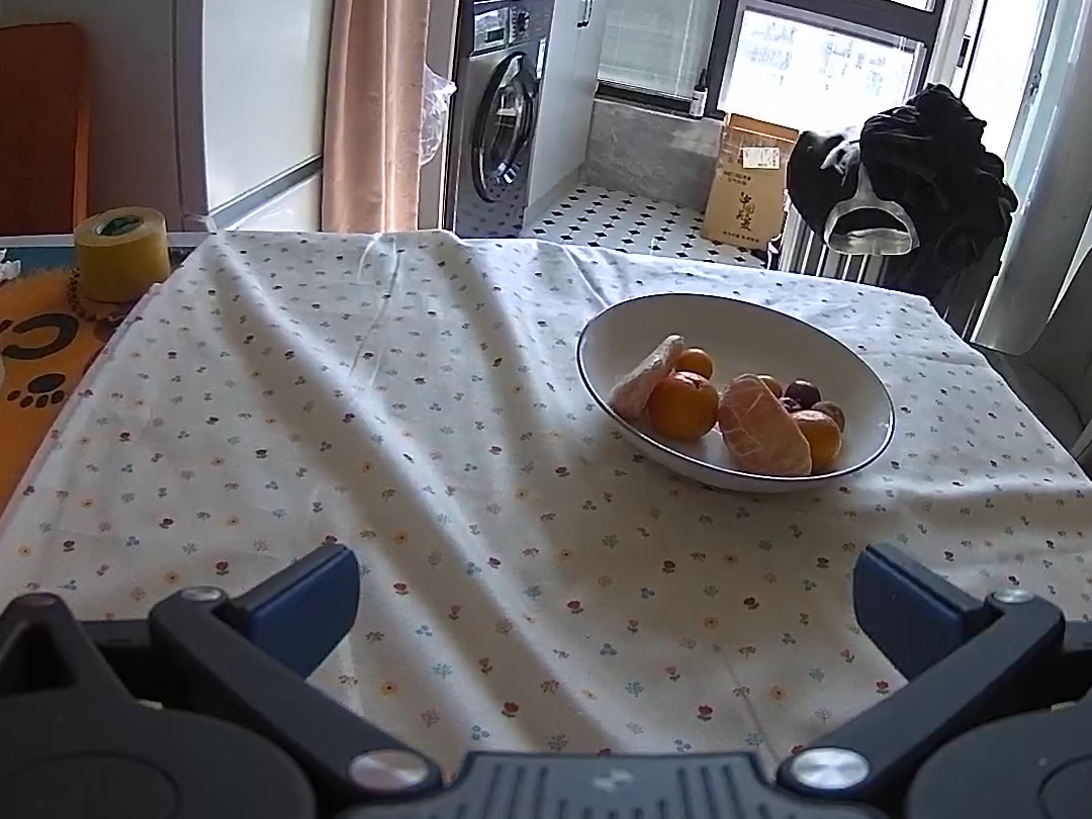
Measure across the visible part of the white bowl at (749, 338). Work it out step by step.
Actual span ≈ 20.2 cm
Opposite edges: (577, 356), (891, 435)
Span in the image = √((891 − 577)² + (435 − 356)²) = 324 px
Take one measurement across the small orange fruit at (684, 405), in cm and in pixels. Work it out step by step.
Actual span ≈ 4.2 cm
Opposite edges: (647, 405), (718, 405)
Span in the image = 718 − 647 = 71 px
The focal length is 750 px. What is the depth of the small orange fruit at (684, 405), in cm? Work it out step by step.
Distance = focal length × actual span / span in the image = 750 × 4.2 / 71 = 44.4 cm
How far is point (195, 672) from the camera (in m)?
0.07
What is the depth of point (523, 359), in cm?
49.5
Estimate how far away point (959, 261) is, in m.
1.27
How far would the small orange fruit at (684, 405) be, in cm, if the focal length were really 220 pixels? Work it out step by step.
Distance = focal length × actual span / span in the image = 220 × 4.2 / 71 = 13.0 cm
